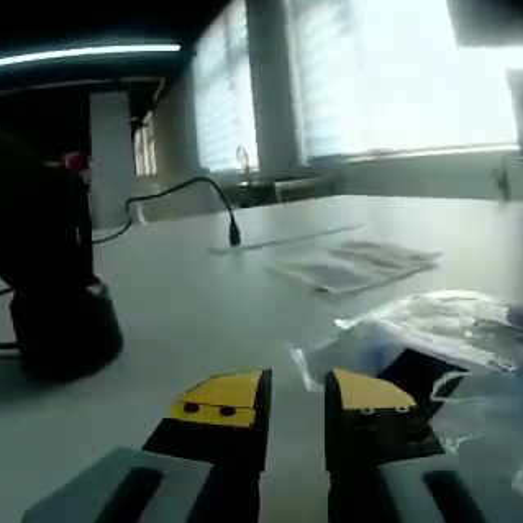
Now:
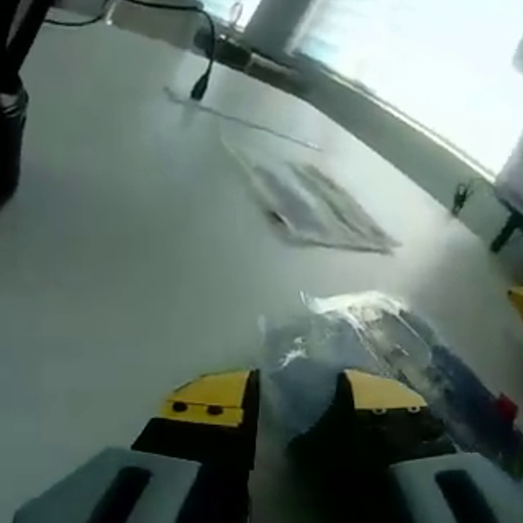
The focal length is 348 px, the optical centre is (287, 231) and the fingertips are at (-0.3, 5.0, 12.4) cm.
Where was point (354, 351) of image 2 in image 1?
[393, 338]
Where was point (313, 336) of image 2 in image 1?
[345, 346]
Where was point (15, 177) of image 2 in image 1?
[119, 335]
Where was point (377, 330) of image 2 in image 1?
[416, 319]
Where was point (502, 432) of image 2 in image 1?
out of view
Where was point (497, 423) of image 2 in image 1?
out of view
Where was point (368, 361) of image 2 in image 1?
[407, 340]
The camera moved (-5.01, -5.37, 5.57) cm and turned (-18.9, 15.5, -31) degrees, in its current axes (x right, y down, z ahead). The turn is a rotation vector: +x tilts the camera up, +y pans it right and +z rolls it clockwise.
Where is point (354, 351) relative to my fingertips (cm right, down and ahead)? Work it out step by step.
In image 1: (393, 338)
Lens distortion: small
Corrected for the turn = (393, 338) rotated by (18.9, -15.5, 31) degrees = (262, 235)
Disparity in y = 235 - 351 = -116 px
Pixels from centre = 235 - 231 = 4 px
Depth = (focal length * move down - pixels from centre * move ahead) / disparity = (348 * (-5.37) - 4 * 5.57) / (-116) = (-1868.76 - 22.28) / (-116) = -1891.04 / (-116) = 16.3 cm
Right of the camera: about 3.3 cm
Down from the camera: about 6.0 cm
Offset = (right, down, depth) - fingertips = (3.3, 6.0, 16.3) - (-0.3, 5.0, 12.4) = (3.6, 1.0, 3.9) cm
Between the fingers? no
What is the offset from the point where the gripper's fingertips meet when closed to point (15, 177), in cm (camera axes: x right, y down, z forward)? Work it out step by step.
In image 1: (119, 335)
Lens distortion: too large to triangulate
Depth: about 13.2 cm
Right of the camera: about -13.5 cm
Down from the camera: about -2.6 cm
Offset = (right, down, depth) - fingertips = (-13.5, -2.6, 13.2) - (-0.3, 5.0, 12.4) = (-13.2, -7.6, 0.8) cm
Between the fingers? no
